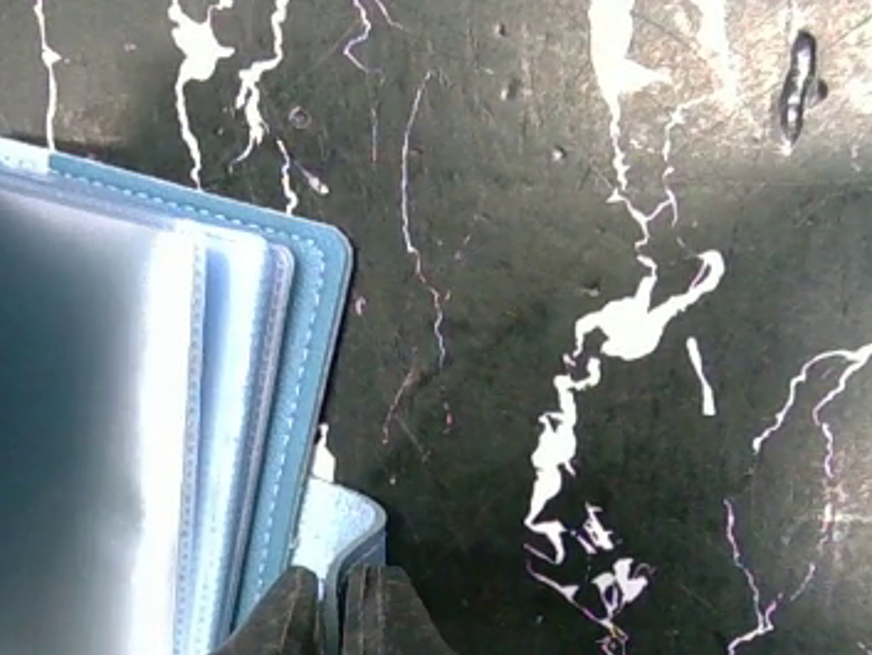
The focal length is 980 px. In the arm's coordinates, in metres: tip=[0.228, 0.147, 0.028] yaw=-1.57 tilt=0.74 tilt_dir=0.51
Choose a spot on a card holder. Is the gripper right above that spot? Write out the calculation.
Card holder: at (117, 334)
Where the gripper would land: (360, 565)
Gap right in the picture ~ -0.043 m
Gap up in the picture ~ 0.035 m
Picture right, in the arm's axes = (cos(yaw), sin(yaw)) = (cos(-1.57), sin(-1.57)) = (0.001, -1.000)
Picture up, in the arm's axes = (-sin(yaw), cos(yaw)) = (1.000, 0.001)
Move = gap right * picture right + gap up * picture up = -0.043 * (0.001, -1.000) + 0.035 * (1.000, 0.001) = (0.035, 0.043) m
Goal = tip + move = (0.228, 0.147) + (0.035, 0.043) = (0.263, 0.190) m
Length of the move = sqrt(0.035**2 + 0.043**2) = 0.055 m
Lined up (within 0.02 m)? 0.055 >= 0.02, so no
